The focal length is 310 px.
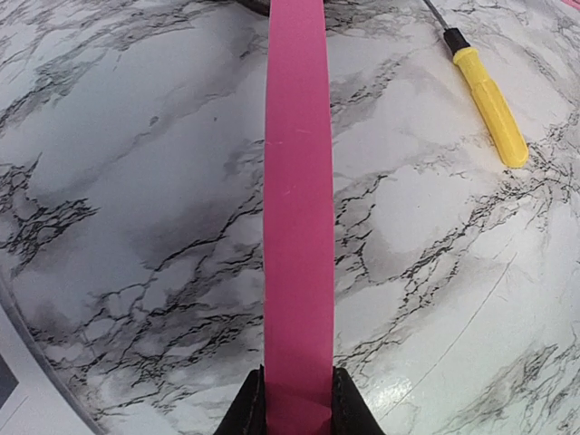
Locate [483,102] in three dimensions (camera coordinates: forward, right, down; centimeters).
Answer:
(15.4, 11.5, -7.4)

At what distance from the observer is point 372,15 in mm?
165

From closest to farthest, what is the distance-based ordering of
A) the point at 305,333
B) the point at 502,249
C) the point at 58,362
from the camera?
the point at 305,333, the point at 58,362, the point at 502,249

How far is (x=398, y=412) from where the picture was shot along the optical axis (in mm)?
137

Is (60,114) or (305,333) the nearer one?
(305,333)

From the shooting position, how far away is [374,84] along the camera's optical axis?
15.8 centimetres

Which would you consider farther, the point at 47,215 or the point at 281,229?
the point at 47,215

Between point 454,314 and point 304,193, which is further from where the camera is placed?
point 454,314

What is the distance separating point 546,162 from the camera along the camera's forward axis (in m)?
0.167

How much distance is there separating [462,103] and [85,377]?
271 millimetres

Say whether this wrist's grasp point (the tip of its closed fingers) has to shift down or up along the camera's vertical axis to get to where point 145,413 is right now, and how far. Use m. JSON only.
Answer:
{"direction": "down", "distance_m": 0.045}

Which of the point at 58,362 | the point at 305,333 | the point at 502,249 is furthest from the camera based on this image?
the point at 502,249

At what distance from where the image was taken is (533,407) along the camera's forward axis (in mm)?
145

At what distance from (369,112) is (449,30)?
0.092 metres

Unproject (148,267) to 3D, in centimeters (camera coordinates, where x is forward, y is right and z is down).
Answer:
(13.4, -7.1, 2.1)

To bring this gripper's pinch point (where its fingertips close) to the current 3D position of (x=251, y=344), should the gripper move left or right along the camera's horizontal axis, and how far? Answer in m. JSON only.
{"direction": "left", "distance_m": 0.022}

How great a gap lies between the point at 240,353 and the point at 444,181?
139 millimetres

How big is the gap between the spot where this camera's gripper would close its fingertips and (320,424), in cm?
1.7

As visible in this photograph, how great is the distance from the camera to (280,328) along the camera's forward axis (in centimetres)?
8.5

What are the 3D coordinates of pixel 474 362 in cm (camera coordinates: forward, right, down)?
(14.4, 10.4, 8.0)

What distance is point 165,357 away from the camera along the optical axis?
12.9 cm

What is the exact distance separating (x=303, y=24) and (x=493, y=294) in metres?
0.171

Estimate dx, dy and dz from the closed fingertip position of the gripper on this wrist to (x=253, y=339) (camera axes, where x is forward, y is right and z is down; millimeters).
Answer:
(42, -21, 1)

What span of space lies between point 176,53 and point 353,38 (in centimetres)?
10.6

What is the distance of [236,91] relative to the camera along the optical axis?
149mm

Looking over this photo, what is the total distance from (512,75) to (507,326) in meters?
0.182

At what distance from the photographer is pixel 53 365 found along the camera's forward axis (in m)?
0.120
